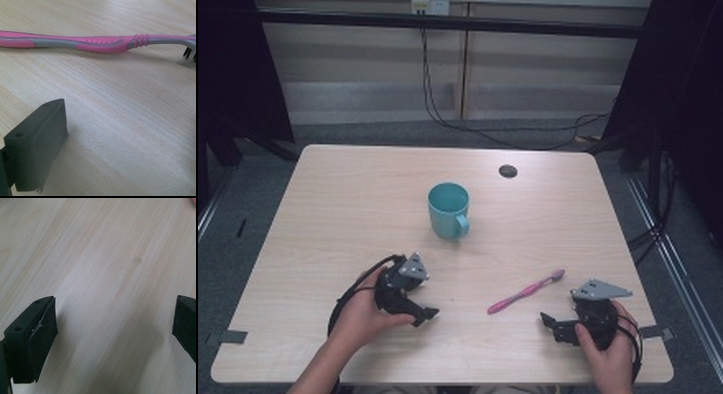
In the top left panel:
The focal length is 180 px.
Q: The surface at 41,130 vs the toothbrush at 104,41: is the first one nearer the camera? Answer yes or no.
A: Yes
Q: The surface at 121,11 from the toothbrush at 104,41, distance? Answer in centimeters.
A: 4.9 centimeters
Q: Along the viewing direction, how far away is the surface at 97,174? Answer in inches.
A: 3.6 inches
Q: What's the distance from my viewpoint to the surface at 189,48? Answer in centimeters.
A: 11.2 centimeters
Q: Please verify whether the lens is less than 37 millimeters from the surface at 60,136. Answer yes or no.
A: No
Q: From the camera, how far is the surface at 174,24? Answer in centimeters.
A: 13.9 centimeters
